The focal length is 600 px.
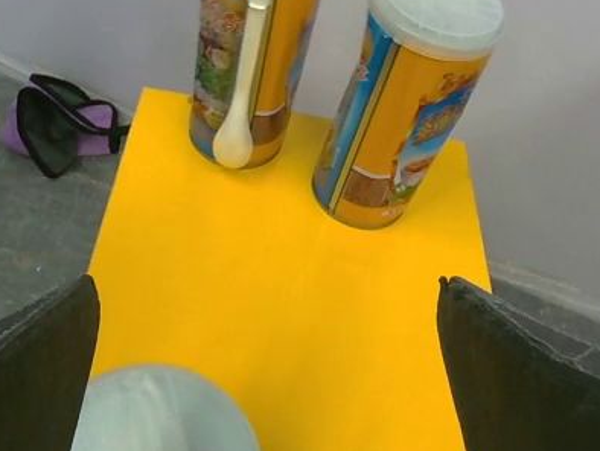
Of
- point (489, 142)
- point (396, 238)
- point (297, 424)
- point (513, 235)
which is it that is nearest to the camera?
point (297, 424)

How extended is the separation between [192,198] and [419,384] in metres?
0.171

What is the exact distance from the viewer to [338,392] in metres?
0.309

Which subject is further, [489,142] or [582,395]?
[489,142]

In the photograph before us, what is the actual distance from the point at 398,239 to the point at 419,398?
10.4 centimetres

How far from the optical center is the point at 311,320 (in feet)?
1.086

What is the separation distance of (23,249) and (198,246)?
457 millimetres

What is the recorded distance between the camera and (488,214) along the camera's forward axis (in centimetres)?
77.2

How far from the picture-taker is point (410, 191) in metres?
0.360

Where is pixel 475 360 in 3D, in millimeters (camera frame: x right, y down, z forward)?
(36, 27, 122)

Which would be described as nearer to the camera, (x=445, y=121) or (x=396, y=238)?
(x=445, y=121)

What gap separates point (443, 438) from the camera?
30.5 centimetres

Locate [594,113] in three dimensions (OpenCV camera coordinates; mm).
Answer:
(303, -115, 624)

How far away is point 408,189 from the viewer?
357mm

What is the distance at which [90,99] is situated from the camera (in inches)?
34.09

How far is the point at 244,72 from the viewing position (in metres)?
0.318

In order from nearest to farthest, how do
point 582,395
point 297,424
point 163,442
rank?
1. point 582,395
2. point 163,442
3. point 297,424

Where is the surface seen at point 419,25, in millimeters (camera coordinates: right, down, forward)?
(53, -90, 269)

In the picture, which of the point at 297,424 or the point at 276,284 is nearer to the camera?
the point at 297,424

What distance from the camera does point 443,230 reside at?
39.1cm

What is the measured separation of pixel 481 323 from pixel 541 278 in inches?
30.16

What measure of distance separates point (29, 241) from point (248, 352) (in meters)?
0.509

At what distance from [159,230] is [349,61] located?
1.321 ft
